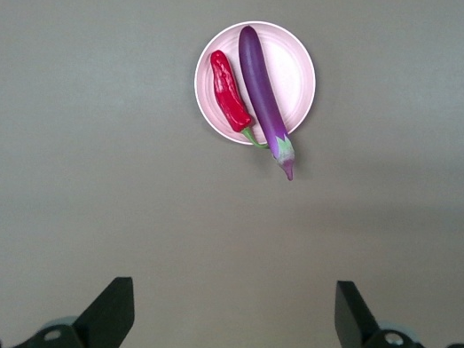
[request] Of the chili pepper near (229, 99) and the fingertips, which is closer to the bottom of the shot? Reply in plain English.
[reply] The fingertips are nearer the bottom of the shot than the chili pepper near (229, 99).
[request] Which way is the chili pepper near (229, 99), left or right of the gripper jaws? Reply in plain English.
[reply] Going by the photo, left.
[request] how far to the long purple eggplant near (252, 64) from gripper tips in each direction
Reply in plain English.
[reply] 3 mm to the right, 196 mm up and 396 mm forward from the fingertips.
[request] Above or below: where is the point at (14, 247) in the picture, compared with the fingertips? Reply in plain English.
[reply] The point at (14, 247) appears above the fingertips in the picture.
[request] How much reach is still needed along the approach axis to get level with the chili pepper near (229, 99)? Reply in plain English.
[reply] Approximately 408 mm.
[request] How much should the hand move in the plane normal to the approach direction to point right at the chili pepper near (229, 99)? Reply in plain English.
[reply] The sideways and vertical offset from the gripper's axis to the chili pepper near (229, 99) is 35 mm to the left and 142 mm up.
